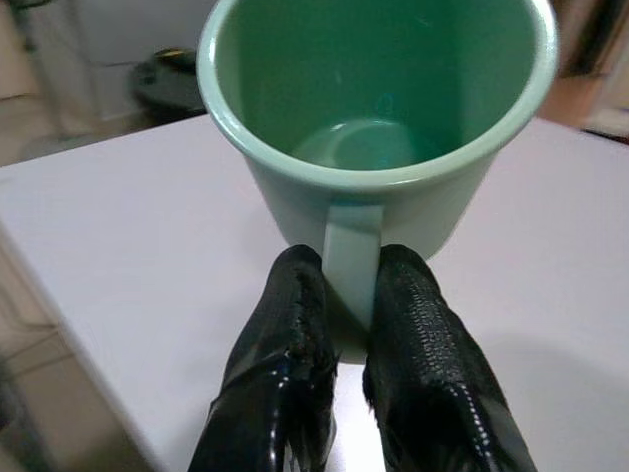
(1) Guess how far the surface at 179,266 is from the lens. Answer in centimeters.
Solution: Somewhere near 34 cm.
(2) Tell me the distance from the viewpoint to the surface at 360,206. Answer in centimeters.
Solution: It's about 8 cm away.
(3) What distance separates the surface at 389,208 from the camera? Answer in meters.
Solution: I'd estimate 0.08 m.
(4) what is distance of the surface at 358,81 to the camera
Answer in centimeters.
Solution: Roughly 16 cm from the viewpoint.
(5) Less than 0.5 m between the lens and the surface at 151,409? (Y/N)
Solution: Y
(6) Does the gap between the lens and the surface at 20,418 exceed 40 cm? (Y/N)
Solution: Y
